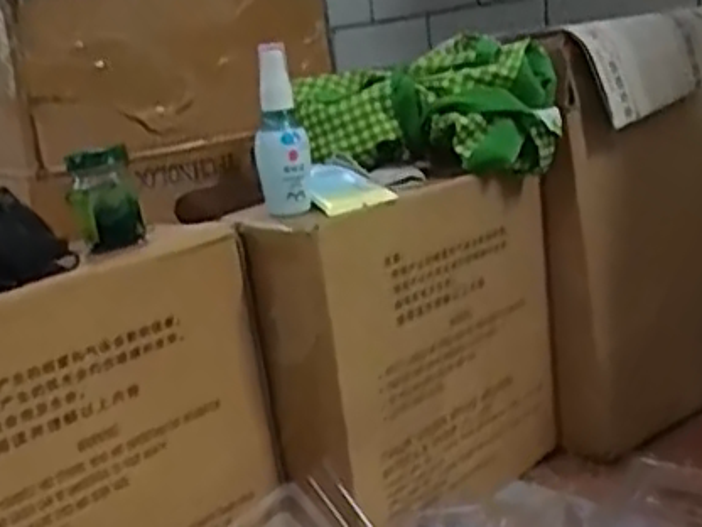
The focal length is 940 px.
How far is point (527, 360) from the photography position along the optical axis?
2.742ft

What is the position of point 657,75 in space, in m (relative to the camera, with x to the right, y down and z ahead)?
(0.270, -0.166, 0.837)

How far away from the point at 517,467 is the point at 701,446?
0.192m

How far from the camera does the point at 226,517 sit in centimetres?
67.8

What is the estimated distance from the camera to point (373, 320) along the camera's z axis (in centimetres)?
68.3

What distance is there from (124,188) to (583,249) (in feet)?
1.345

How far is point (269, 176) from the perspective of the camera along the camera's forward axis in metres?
0.677

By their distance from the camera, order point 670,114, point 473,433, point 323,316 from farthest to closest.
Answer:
point 670,114 > point 473,433 > point 323,316

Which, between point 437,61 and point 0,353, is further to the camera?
point 437,61

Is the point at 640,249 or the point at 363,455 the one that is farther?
the point at 640,249

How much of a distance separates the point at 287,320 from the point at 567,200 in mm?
296

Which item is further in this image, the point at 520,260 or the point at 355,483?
the point at 520,260

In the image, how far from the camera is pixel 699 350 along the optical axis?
0.921 m

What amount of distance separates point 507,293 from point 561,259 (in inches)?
2.97

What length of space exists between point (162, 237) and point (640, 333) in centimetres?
44.2

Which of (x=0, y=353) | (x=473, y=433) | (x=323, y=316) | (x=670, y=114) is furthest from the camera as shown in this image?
(x=670, y=114)

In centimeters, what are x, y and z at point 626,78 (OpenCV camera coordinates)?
(23.5, -15.8, 80.9)

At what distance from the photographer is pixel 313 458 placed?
70.8 centimetres

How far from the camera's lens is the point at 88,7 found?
2.715ft

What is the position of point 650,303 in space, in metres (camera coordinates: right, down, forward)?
(0.268, 0.035, 0.849)

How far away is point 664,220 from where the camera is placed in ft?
2.804

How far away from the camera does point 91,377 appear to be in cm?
58.5

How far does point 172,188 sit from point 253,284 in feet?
0.753
